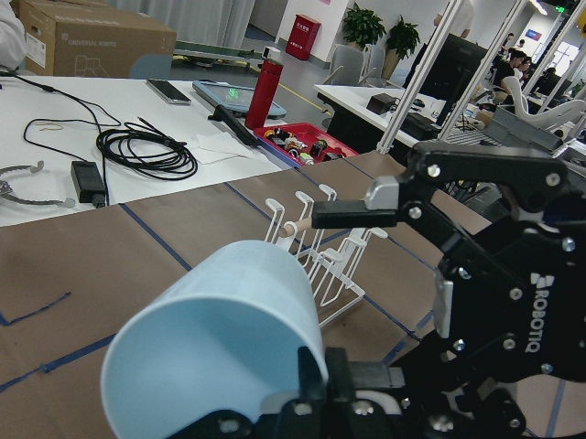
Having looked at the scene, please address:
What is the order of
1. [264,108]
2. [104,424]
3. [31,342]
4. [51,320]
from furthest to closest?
[264,108] → [51,320] → [31,342] → [104,424]

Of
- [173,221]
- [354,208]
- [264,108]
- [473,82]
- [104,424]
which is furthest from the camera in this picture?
[473,82]

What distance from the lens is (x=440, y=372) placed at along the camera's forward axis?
0.20 meters

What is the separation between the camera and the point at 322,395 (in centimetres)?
12.5

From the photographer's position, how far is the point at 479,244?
0.18 m

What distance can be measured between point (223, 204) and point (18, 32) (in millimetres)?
1041

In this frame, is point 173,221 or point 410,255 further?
point 410,255

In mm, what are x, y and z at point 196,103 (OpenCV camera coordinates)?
(-324, -386, 1391)

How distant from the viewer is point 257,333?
7.87 inches

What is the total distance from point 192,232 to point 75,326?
259mm

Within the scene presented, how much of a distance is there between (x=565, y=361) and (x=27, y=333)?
19.88 inches

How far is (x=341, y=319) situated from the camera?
673 millimetres

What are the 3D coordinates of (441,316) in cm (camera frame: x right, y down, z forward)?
(6.7, 4.4, 19.4)

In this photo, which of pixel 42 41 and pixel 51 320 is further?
pixel 42 41

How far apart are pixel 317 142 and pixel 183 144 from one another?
18.14 inches

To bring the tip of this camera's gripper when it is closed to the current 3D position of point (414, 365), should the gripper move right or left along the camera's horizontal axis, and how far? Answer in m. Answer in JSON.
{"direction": "right", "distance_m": 0.048}

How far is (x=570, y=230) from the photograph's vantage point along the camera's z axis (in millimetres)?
180

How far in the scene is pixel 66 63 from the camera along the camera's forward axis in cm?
253.3

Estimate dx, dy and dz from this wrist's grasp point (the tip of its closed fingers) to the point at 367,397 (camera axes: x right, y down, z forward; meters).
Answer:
(0.019, 0.020, 0.027)

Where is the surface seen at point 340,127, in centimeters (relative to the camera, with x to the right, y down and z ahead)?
(23.2, -48.6, 219.9)

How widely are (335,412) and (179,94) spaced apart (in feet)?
4.56

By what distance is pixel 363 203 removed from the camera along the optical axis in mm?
188

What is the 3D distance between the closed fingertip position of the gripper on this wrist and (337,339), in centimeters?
49.1

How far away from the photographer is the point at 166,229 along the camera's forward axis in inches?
27.53

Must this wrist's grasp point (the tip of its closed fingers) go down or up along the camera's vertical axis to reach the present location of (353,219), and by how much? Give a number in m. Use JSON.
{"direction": "up", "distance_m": 0.058}

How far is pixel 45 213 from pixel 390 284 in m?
0.63

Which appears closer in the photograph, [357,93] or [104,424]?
[104,424]
